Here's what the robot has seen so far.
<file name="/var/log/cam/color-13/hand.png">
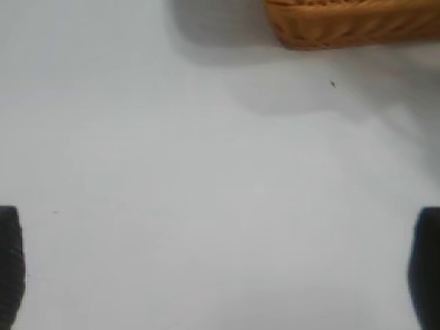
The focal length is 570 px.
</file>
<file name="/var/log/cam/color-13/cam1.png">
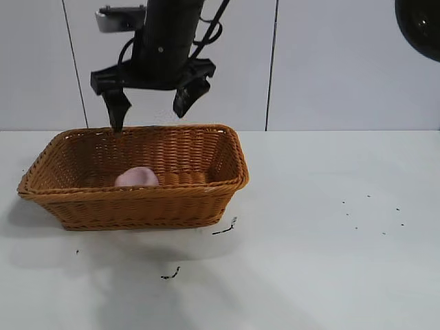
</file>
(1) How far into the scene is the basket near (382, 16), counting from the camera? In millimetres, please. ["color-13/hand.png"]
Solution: 387
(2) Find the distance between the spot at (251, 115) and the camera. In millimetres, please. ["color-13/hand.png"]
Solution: 404
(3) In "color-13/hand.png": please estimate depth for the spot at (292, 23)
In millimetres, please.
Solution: 386
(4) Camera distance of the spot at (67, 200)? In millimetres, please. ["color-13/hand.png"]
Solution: 369
